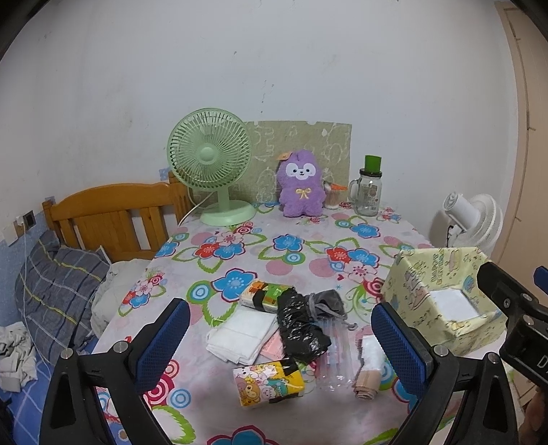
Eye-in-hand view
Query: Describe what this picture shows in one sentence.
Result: A table with a colourful floral cover holds a purple plush toy, a fan, a patterned box and various small items, with a wooden bench to the left and black gripper parts at the lower edges.
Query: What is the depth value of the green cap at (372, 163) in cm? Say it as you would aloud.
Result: fifty-nine centimetres
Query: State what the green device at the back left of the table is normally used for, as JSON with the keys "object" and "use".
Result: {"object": "fan", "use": "blowing air to cool people or a room"}
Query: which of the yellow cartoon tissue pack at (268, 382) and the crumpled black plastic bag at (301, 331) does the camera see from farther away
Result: the crumpled black plastic bag
